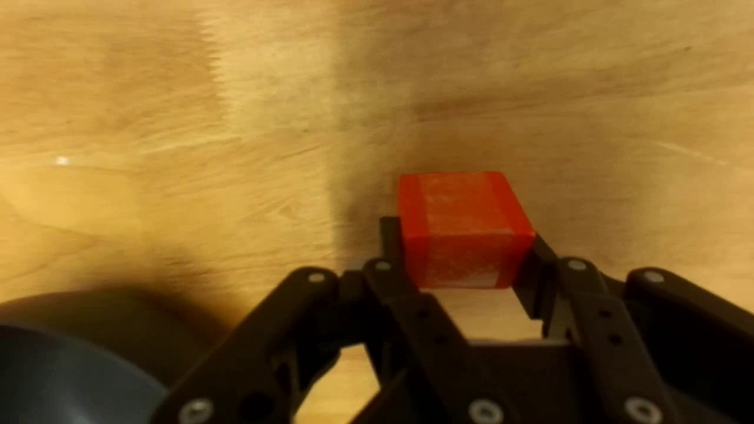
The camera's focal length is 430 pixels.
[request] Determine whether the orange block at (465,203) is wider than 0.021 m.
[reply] yes
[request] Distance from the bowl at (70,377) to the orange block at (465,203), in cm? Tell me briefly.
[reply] The Euclidean distance from the orange block at (465,203) to the bowl at (70,377) measures 24.5 cm.
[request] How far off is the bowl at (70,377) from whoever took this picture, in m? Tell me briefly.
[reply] The z-distance from the camera to the bowl at (70,377) is 0.245 m.
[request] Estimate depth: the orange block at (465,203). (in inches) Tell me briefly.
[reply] From the lens, the orange block at (465,203) is about 5.8 in away.
